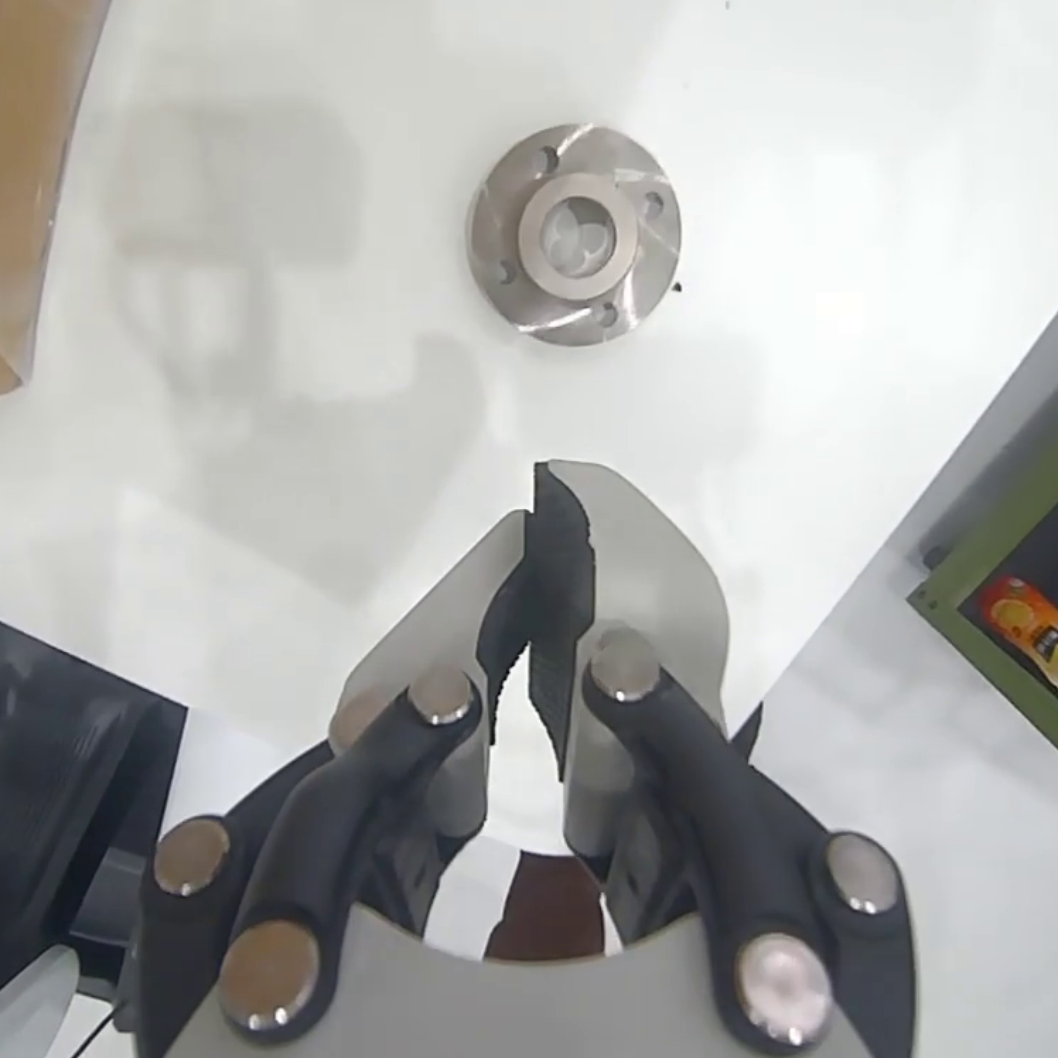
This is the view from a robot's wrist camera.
Q1. would the round metal flange @ <576, 217> be more than 0.04 metres across
A1. yes

Q2. From this vantage point, how far off is the round metal flange @ <576, 217> in m?
A2. 0.184 metres

